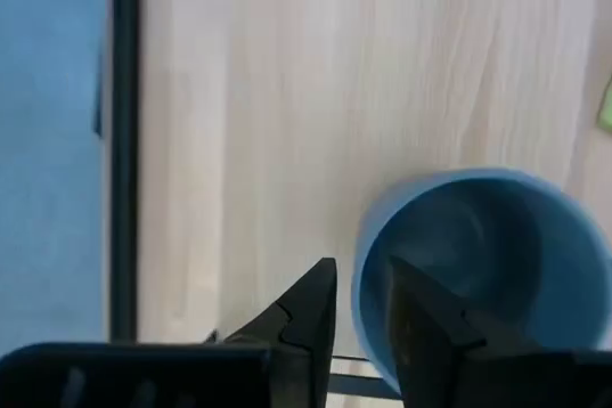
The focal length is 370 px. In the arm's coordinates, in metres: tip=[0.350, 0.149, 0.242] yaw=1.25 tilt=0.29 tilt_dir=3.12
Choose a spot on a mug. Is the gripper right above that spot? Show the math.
Mug: pixel (491, 231)
Where the gripper would land: (361, 229)
Gap right in the image ≈ 0.068 m
Gap up in the image ≈ 0.002 m
Image right, in the arm's axes = (cos(yaw), sin(yaw)) = (cos(1.25), sin(1.25)) = (0.315, 0.949)
Image up, in the arm's axes = (-sin(yaw), cos(yaw)) = (-0.949, 0.315)
Move = gap right × image right + gap up × image up = 0.068 × (0.315, 0.949) + 0.002 × (-0.949, 0.315) = (0.020, 0.065) m
Goal = tip + move = (0.350, 0.149) + (0.020, 0.065) = (0.370, 0.214) m
Length of the move = √(0.020² + 0.065²) = 0.068 m
Lined up (within 0.02 m)? 0.068 ≥ 0.02, so no
